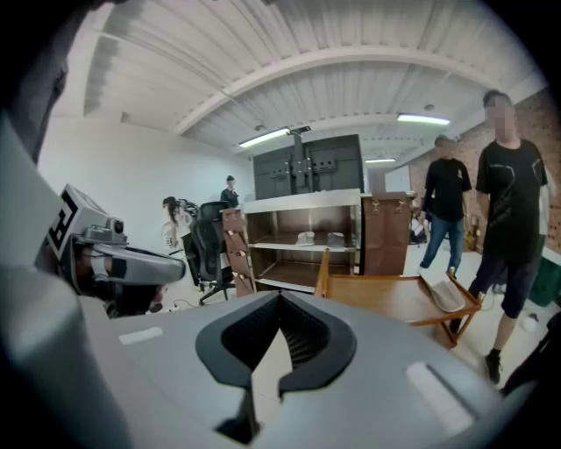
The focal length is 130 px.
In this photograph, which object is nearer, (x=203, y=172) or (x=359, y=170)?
(x=359, y=170)

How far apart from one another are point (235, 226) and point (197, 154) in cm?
255.4

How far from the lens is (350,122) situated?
234.9cm

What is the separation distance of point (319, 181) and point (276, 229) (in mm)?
647

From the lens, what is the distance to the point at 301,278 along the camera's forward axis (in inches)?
38.60

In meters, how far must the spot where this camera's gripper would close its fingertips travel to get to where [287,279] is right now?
0.962

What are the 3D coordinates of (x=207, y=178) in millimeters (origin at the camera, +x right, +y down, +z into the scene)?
(-1676, -1041, 2665)

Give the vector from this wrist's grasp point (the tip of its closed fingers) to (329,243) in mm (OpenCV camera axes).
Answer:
(273, 52, 616)

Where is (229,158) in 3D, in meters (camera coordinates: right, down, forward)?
(-1.444, -1.822, 3.275)

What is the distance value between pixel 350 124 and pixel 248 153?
3039 millimetres

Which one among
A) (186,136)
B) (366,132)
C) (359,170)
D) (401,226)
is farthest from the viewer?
(366,132)

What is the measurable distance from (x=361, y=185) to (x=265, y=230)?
39.25 inches

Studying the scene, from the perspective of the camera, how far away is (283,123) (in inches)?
103.21

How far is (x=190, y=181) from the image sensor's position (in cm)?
230.2

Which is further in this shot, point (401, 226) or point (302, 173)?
point (302, 173)

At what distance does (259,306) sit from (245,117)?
124.83 inches

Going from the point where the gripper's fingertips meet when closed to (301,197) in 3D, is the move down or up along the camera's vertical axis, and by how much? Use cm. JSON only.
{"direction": "up", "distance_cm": 20.2}

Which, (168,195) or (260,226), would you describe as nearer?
(260,226)

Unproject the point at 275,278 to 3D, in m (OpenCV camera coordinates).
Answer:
(-0.050, 0.429, 1.015)

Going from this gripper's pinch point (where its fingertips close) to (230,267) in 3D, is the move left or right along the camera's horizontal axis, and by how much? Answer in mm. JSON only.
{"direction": "left", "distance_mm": 553}

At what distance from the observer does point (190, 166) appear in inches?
89.99

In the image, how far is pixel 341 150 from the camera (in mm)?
1129

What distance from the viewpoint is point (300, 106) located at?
2.057 m

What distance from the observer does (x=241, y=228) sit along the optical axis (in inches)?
38.66

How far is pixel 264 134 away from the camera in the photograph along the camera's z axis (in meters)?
2.356

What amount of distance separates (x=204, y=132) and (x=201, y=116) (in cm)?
87.2

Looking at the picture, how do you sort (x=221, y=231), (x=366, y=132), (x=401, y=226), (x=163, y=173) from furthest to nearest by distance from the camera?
(x=366, y=132) > (x=163, y=173) > (x=221, y=231) > (x=401, y=226)
